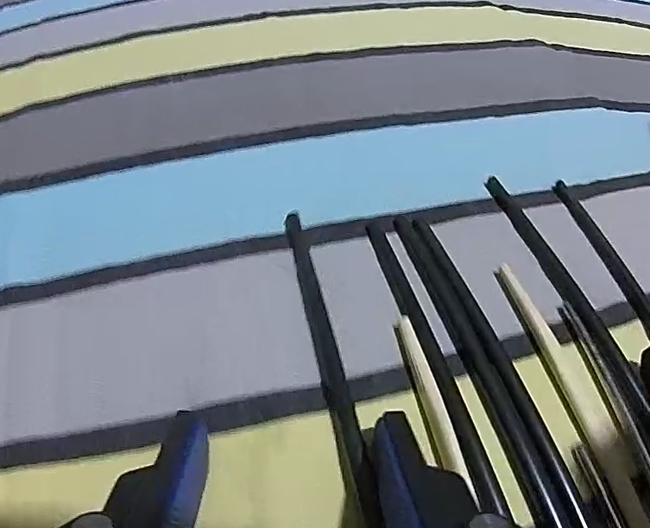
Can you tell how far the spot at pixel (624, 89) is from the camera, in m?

0.247m.

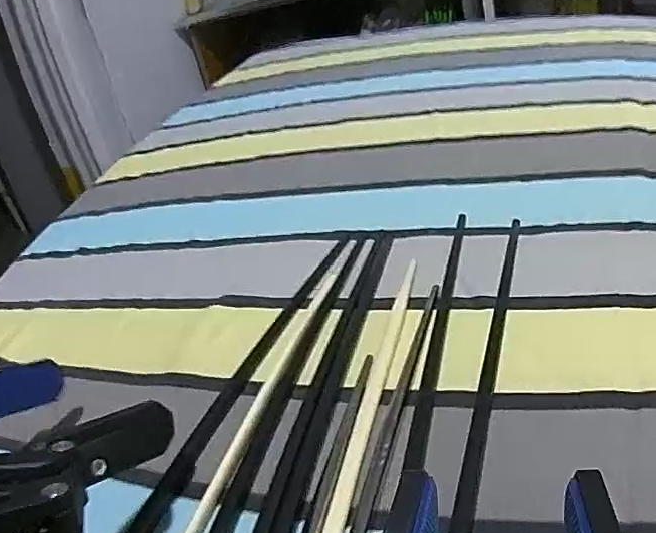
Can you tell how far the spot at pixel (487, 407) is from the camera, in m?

0.204m.

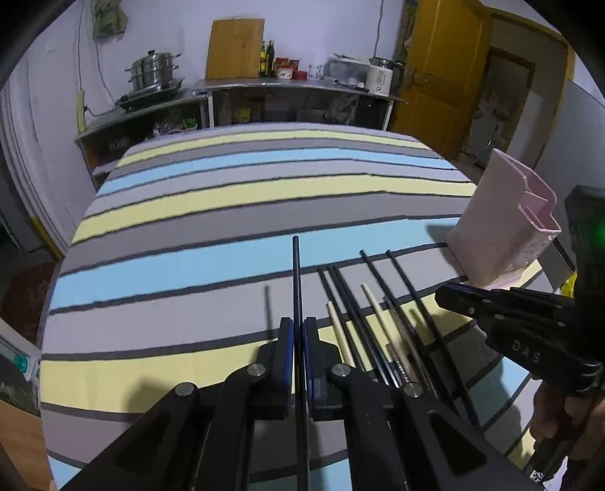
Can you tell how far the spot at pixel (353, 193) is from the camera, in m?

0.298m.

